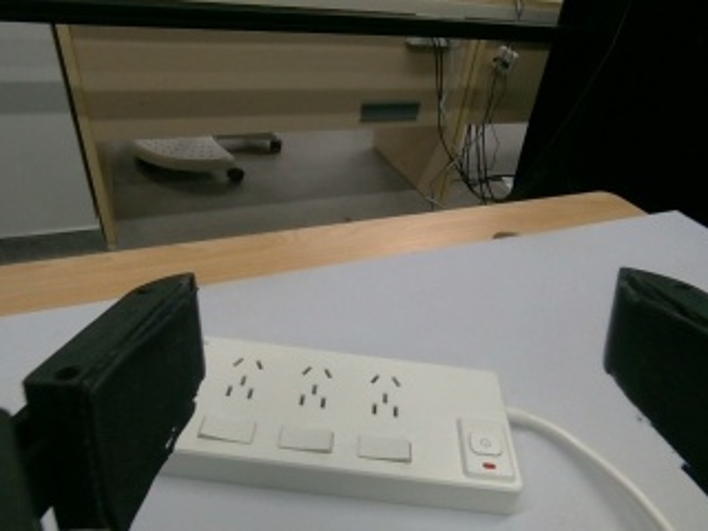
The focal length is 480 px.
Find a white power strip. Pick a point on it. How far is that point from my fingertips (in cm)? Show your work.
Where the fingertips would meet: pixel (395, 297), depth ≈ 11.4 cm
White power strip: pixel (324, 423), depth ≈ 27.7 cm
Forward = object depth − fingertip depth = 27.7 − 11.4 = 16.3 cm
Right of the fingertips ≈ -2.7 cm
Down from the fingertips ≈ 8.4 cm
Distance = √(forward² + right² + down²) = √(16.3² + (-2.7)² + 8.4²) = 18.5 cm
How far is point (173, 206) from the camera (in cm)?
166.1
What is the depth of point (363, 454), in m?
0.26
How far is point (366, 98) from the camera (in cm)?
151.8
